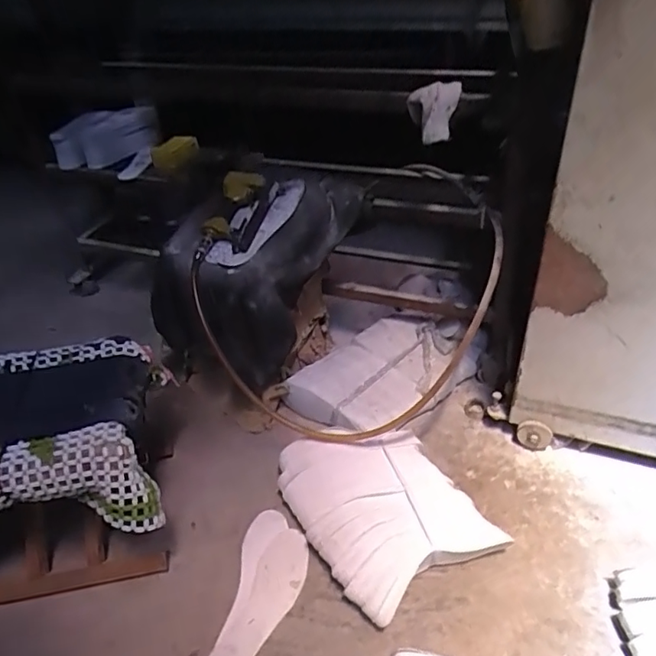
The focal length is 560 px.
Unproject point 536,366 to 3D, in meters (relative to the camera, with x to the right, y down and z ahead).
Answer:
(0.379, 0.070, 1.016)

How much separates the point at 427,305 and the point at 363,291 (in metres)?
0.16

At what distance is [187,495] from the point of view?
109.0cm

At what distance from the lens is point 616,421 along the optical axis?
1.01 m

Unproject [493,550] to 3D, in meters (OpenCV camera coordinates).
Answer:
(0.277, 0.372, 0.935)

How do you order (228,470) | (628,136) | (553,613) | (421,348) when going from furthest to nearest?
(421,348), (228,470), (553,613), (628,136)

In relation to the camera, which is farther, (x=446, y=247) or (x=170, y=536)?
(x=446, y=247)

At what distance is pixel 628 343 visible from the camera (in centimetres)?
91.9

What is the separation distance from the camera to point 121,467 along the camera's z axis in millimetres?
801

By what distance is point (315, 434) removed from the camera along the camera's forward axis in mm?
1081

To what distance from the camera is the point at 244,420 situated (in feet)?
4.00

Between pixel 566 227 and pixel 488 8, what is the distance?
0.61m

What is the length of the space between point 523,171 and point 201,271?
25.18 inches

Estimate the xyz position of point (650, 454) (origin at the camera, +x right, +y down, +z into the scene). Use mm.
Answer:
(591, 232, 1024)

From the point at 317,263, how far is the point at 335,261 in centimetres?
30.6

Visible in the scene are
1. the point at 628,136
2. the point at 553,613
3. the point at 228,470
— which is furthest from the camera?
the point at 228,470

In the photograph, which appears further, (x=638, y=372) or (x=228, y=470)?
(x=228, y=470)

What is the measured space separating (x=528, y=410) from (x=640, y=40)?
0.65 metres

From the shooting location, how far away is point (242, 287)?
1.07 meters

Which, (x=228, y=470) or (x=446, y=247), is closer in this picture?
(x=228, y=470)

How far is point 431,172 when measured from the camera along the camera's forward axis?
4.087ft

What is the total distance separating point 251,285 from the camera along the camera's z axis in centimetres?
105.3

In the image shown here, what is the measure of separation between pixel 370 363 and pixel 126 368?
0.54 m
